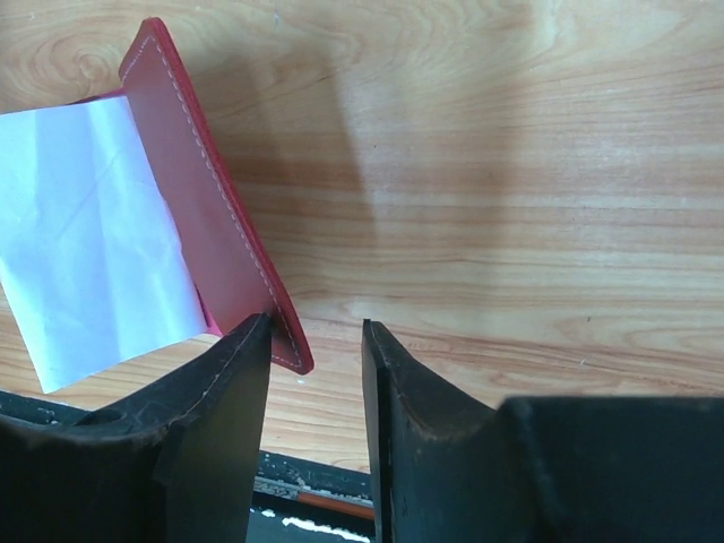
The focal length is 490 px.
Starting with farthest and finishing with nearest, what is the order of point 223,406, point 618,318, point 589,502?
point 618,318 > point 223,406 > point 589,502

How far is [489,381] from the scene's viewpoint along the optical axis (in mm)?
178

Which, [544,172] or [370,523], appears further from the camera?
[370,523]

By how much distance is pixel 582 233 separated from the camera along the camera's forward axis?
15.4 centimetres

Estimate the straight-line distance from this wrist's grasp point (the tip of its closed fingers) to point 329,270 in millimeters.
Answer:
38

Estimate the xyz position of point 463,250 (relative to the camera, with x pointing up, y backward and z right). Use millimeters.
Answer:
(7, -166, 34)

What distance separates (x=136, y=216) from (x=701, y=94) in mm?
186

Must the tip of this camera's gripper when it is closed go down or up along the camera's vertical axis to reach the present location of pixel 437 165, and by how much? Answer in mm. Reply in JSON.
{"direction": "up", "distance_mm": 52}

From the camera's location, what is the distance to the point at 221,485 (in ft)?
0.292

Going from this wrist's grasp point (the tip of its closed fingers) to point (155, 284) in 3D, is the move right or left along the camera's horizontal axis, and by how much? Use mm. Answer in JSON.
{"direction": "left", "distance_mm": 66}

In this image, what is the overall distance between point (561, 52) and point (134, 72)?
0.447 feet

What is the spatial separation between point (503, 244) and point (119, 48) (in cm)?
16.0

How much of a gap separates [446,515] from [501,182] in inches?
4.81

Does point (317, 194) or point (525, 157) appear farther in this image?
point (317, 194)

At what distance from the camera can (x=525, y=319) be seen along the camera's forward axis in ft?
0.549

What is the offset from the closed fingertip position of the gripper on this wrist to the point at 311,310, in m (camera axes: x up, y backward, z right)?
(0.002, -0.041, -0.005)

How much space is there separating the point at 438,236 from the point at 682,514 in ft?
0.456

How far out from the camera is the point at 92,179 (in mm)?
173

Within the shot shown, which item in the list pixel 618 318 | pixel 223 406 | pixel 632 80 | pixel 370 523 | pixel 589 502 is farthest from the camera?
pixel 370 523

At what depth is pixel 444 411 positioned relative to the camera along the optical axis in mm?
78

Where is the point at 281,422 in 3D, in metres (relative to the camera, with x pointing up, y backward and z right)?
(-0.066, -0.211, -0.036)

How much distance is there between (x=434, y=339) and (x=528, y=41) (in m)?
0.101

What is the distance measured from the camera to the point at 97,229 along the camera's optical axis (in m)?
0.176

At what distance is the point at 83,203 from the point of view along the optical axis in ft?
0.566

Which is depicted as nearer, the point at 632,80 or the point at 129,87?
the point at 632,80

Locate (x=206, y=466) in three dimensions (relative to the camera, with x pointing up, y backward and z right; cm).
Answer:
(-3.2, -7.9, -2.6)

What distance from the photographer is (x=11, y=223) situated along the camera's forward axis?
164 millimetres
